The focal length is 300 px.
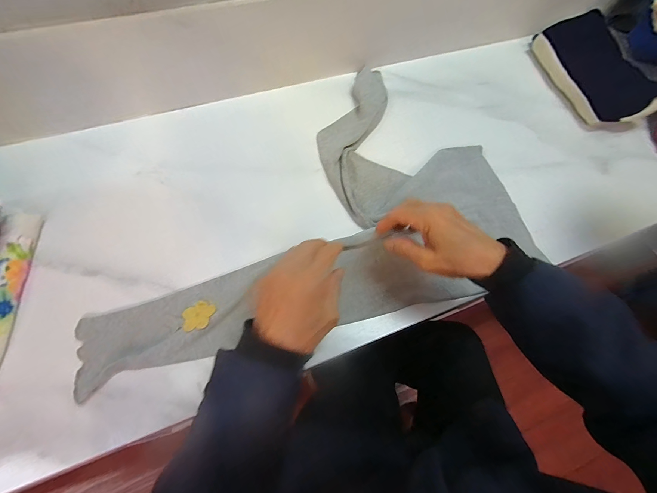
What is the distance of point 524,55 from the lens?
2.113 feet

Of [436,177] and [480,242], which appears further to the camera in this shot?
[436,177]

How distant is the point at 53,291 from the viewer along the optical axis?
0.374m

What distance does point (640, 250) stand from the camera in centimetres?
127.0

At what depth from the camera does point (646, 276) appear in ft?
3.485

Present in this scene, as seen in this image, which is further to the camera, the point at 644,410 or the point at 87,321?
the point at 87,321

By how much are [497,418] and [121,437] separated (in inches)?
21.11

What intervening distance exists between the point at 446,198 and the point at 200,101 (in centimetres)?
48.4

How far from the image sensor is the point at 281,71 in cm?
59.2

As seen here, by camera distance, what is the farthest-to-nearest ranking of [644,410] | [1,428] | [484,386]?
[484,386]
[1,428]
[644,410]

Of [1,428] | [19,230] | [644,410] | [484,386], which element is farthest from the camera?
[484,386]

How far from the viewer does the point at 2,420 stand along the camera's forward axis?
0.312 m

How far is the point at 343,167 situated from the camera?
47.0 centimetres

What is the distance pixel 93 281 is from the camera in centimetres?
38.2

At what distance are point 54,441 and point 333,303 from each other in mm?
332

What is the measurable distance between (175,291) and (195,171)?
19.5cm

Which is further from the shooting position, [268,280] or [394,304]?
[394,304]

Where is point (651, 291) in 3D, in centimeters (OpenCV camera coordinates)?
(119.1, 16.6, 108.9)

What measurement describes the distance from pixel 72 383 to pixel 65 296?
10.9cm

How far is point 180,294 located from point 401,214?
293 millimetres

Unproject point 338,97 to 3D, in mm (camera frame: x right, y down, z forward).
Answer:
(18, -277, 550)

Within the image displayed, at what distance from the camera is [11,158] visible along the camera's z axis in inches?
16.22

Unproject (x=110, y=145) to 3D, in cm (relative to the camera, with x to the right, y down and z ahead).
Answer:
(-34.2, -15.9, 46.5)
